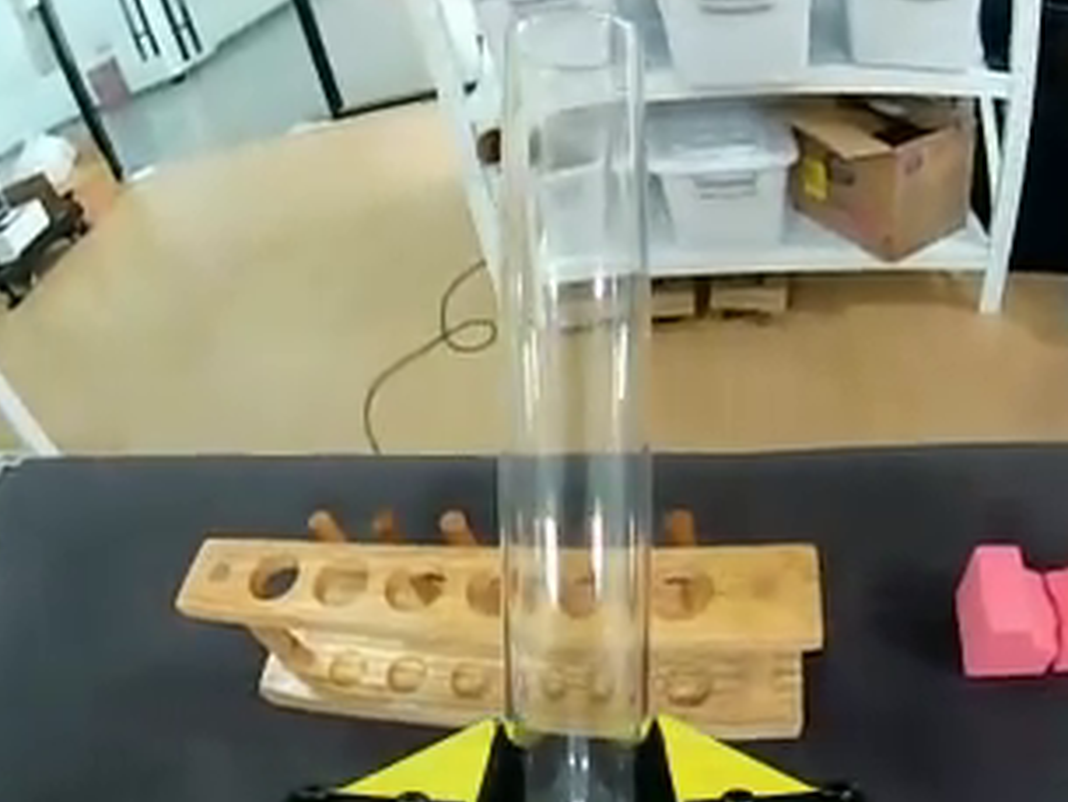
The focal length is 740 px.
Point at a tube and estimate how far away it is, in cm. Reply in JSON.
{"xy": [569, 201], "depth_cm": 10.9}
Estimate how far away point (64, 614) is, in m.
0.364
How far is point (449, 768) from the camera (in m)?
0.094
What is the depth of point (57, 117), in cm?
305.7
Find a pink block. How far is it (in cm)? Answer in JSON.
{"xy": [1006, 621], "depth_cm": 25.2}
